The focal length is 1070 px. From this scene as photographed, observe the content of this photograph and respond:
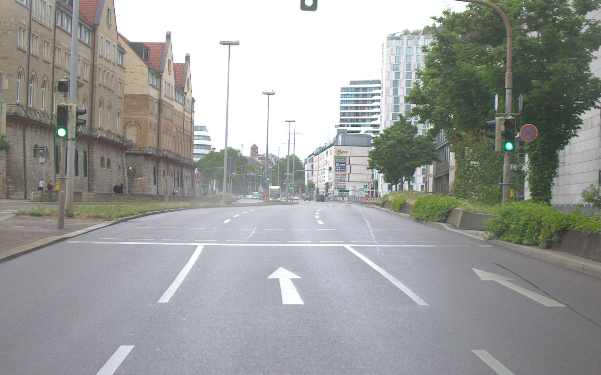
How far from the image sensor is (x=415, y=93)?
5823 cm

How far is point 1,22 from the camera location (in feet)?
254

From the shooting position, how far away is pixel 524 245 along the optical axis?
68.0 feet

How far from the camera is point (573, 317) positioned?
11.4 metres

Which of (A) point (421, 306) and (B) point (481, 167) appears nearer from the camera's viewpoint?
(A) point (421, 306)

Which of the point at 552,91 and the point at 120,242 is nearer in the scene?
the point at 120,242

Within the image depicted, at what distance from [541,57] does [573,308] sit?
74.5 ft

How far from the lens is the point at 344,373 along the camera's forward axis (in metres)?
8.20

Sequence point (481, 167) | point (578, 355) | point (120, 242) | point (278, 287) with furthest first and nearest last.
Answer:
point (481, 167) → point (120, 242) → point (278, 287) → point (578, 355)

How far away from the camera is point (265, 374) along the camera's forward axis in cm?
814

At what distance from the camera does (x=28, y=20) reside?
78454mm

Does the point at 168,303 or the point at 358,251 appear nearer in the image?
the point at 168,303

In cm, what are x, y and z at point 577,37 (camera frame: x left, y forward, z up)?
(-846, 3244, 439)

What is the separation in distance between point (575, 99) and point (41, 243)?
19432 mm

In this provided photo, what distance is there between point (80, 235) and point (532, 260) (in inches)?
417

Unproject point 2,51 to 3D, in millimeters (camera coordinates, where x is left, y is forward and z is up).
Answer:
(21299, 77183, 9479)

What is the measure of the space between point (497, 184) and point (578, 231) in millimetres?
22680

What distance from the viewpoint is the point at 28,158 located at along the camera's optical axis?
78277 mm

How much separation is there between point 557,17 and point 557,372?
2597cm

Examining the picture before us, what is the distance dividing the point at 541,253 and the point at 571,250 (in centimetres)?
66

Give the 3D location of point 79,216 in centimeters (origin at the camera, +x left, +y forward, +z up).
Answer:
(632, 3100, -93)

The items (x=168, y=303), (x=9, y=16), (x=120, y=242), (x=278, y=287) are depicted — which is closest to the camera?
(x=168, y=303)

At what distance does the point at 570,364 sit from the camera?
8652 mm
